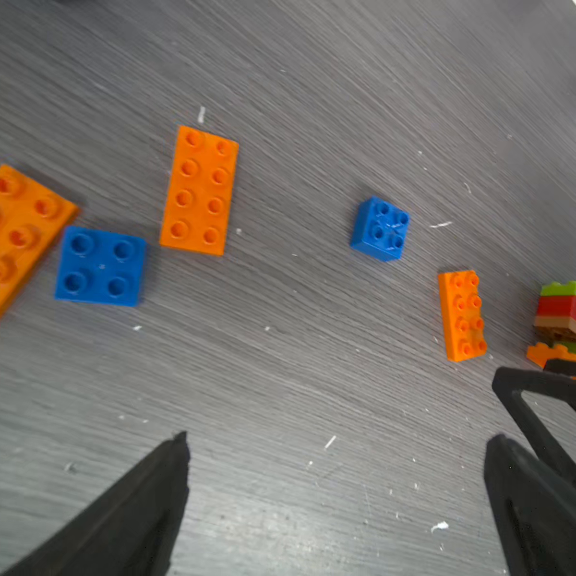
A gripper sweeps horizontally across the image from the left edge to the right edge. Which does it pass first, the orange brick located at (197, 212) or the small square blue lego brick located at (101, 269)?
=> The small square blue lego brick.
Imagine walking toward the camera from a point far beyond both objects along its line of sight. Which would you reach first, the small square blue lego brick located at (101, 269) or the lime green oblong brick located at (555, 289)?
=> The lime green oblong brick.
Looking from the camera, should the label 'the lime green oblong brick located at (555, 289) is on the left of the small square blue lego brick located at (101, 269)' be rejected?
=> Yes.
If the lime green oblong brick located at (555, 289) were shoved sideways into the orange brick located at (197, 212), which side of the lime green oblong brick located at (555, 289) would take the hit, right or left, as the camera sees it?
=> Left.
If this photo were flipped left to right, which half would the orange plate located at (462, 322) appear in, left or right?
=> Left.
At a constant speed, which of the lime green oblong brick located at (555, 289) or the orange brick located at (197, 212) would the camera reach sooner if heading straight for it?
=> The orange brick.
